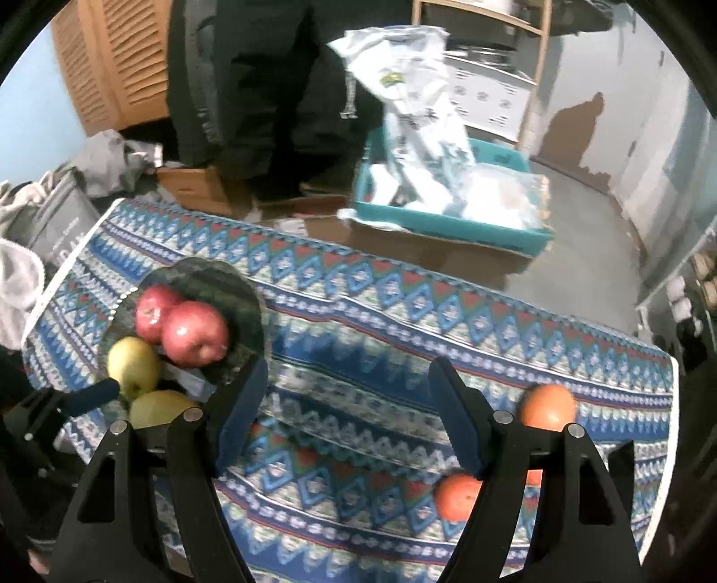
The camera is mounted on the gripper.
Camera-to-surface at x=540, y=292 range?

737 millimeters.

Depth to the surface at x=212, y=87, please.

376 millimeters.

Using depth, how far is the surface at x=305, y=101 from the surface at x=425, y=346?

514 millimeters.

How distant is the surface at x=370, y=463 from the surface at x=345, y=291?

173 millimeters.

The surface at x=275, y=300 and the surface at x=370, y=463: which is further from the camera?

The surface at x=275, y=300.

